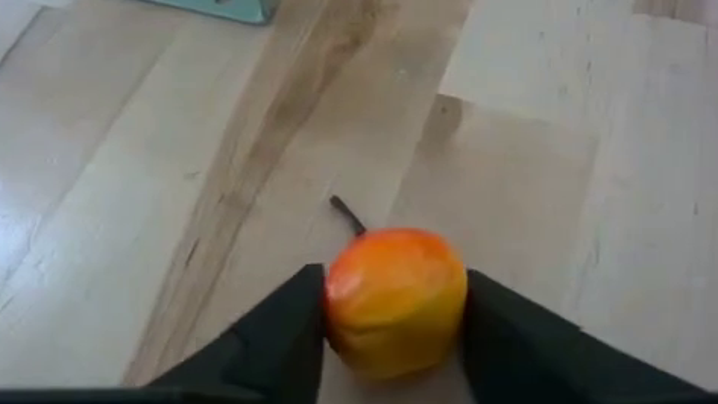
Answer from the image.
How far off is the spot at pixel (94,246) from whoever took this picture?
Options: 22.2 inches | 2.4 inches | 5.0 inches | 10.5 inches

5.0 inches

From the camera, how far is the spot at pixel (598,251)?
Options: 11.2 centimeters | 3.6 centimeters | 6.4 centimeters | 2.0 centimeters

11.2 centimeters

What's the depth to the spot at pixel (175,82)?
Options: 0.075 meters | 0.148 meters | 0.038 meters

0.148 meters

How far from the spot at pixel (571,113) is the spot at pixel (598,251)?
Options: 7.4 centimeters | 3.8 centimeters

3.8 centimeters

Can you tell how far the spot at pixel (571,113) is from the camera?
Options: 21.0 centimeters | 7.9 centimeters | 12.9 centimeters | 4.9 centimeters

12.9 centimeters

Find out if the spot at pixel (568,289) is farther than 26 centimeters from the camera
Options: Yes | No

No

